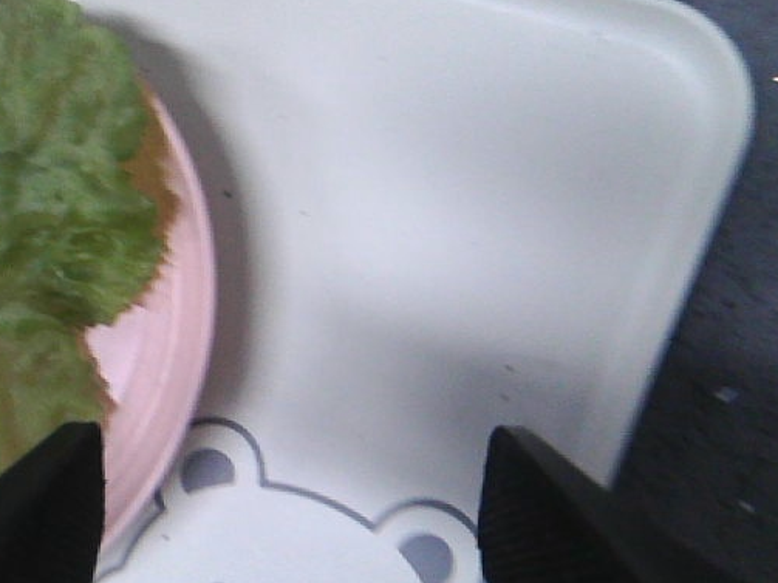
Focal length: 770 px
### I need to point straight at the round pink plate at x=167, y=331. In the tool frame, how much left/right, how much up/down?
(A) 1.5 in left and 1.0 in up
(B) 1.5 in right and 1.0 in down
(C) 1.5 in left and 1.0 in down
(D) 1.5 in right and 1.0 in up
C

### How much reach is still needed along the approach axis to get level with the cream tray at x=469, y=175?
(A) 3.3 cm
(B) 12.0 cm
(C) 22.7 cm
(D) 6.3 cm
B

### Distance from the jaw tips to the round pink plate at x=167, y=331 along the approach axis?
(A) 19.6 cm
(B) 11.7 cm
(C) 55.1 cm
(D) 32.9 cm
B

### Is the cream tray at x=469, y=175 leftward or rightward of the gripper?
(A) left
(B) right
B

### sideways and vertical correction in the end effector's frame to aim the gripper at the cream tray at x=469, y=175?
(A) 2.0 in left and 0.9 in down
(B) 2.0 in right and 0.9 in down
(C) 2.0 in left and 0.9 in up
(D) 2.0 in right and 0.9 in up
D

